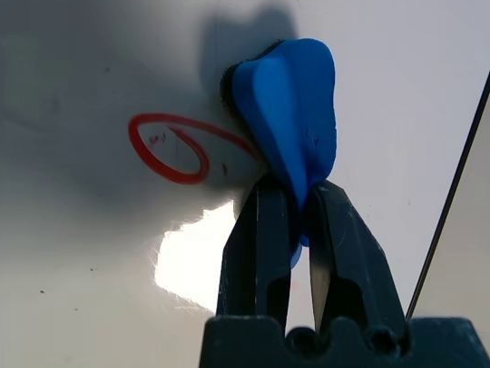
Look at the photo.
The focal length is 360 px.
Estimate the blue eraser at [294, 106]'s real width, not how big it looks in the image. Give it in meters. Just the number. 0.030
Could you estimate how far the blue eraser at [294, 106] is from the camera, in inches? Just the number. 4.2
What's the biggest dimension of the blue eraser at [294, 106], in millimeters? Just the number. 42
